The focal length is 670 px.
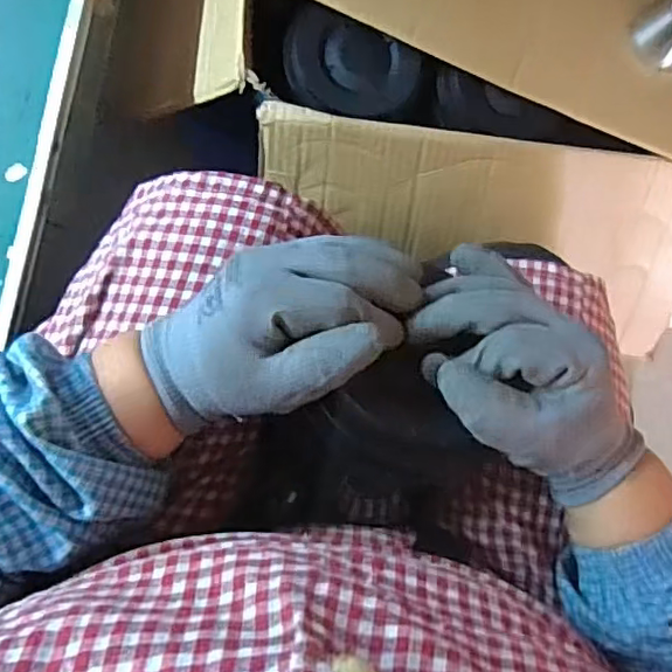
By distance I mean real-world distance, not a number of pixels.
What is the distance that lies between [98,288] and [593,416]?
28.9 cm

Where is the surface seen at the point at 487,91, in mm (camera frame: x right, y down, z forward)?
(131, -210, 553)

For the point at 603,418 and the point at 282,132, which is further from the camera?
the point at 282,132

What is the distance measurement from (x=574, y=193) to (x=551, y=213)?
0.027 meters

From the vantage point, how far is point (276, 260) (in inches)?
12.37

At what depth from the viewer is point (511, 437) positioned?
32.1 centimetres

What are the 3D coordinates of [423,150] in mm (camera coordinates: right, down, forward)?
(74, -156, 548)

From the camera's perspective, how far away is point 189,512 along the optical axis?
1.283 feet

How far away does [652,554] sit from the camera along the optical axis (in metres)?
0.339

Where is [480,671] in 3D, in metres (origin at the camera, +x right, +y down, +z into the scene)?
(0.054, 0.122, 0.248)

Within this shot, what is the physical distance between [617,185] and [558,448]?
33.8 cm

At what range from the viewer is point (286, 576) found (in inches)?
10.51

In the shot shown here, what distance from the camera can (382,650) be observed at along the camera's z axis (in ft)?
0.818

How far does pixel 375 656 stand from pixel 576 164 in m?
0.449

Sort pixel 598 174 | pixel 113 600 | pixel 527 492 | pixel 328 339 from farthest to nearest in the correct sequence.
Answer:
1. pixel 598 174
2. pixel 527 492
3. pixel 328 339
4. pixel 113 600

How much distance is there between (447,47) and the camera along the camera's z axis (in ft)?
1.768

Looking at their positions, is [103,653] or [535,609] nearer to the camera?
[103,653]

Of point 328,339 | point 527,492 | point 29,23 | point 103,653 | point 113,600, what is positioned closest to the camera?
point 103,653

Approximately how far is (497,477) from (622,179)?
0.312 metres

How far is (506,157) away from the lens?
54.7cm

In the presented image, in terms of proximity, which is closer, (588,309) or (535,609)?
(535,609)

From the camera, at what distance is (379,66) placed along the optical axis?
0.560 metres

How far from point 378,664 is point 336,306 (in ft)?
0.483
